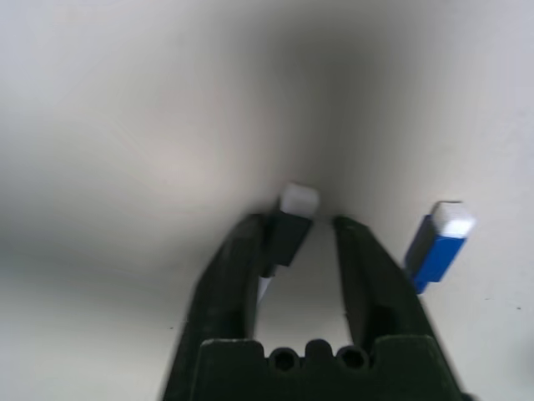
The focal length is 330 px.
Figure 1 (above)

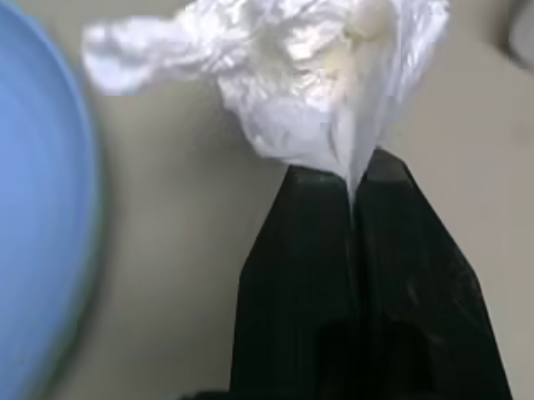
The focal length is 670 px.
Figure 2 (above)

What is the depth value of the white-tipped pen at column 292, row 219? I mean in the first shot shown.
11.1 cm.
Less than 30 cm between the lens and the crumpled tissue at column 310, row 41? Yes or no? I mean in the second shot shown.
Yes.
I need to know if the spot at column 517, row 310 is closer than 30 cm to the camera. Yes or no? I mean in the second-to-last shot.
Yes.
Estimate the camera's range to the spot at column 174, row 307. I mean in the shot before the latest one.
14.6 cm.
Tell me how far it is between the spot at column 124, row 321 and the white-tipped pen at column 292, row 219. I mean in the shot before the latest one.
9.9 cm.
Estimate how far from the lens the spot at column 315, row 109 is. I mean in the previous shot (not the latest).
9.4 cm.
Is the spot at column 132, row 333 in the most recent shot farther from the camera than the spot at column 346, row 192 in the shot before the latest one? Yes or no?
Yes.
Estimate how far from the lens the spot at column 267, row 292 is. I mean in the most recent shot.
8.8 cm.
